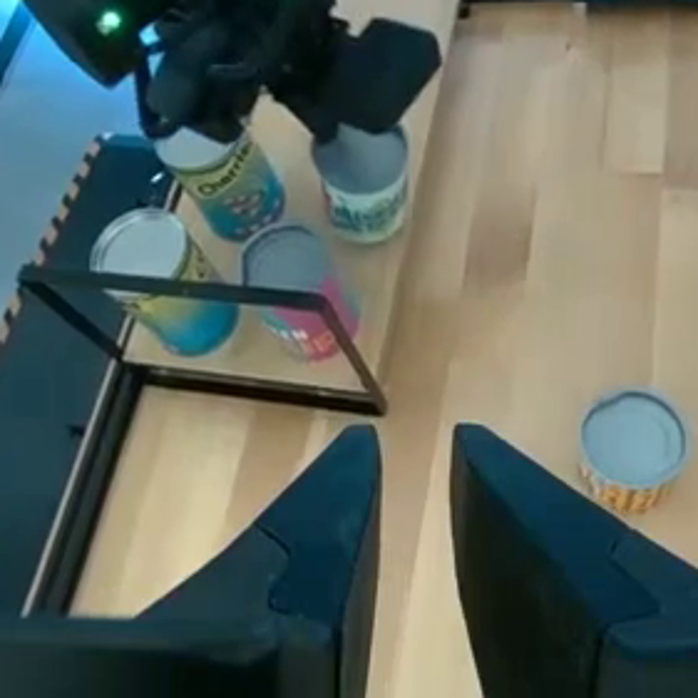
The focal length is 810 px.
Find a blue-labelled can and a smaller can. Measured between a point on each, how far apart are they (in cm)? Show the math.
Blue-labelled can: pixel (224, 175), depth ~ 56.8 cm
Smaller can: pixel (634, 430), depth ~ 49.2 cm
Offset across the image ~ 31.2 cm
Depth offset = 56.8 - 49.2 = 7.6 cm
Distance = sqrt(offset across the image**2 + depth offset**2) = sqrt(31.2**2 + 7.6**2) = 32.1 cm
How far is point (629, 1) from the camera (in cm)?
69.1
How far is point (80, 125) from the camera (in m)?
2.099
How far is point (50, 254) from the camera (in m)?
1.889
